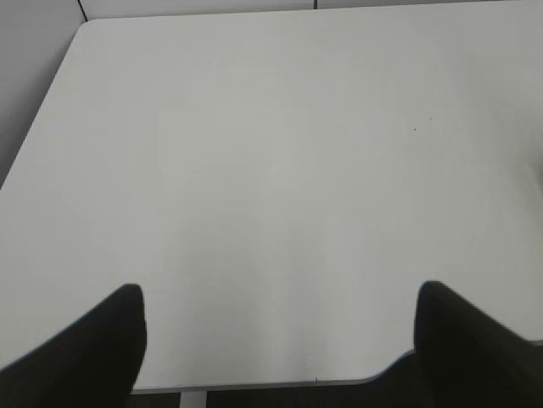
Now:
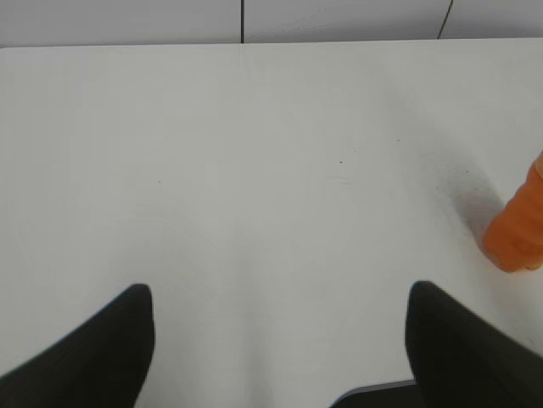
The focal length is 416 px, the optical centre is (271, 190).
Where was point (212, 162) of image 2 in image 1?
[274, 128]
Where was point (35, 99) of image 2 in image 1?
[114, 63]
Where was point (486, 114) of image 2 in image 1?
out of view
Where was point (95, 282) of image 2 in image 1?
[167, 234]
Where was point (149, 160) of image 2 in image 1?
[216, 124]
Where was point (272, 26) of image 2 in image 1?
out of view
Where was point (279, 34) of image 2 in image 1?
out of view
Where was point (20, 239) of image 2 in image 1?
[104, 192]
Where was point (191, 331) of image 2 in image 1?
[251, 283]
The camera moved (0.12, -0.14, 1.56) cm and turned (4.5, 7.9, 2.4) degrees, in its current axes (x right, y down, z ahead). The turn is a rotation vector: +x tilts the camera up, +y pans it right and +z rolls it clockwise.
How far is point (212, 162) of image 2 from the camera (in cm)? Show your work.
In image 1: (274, 128)
Lens distortion: small
Without the rotation = (274, 128) rotated by (-4.5, -7.9, -2.4) degrees = (215, 162)
Shift in x = 215 - 212 = 3 px, too small to triangulate
Depth: about 44.4 cm
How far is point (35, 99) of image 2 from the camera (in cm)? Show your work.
In image 1: (114, 63)
Lens distortion: small
Without the rotation = (114, 63) rotated by (-4.5, -7.9, -2.4) degrees = (44, 99)
Shift in x = 44 - 35 = 9 px, too small to triangulate
Depth: about 50.6 cm
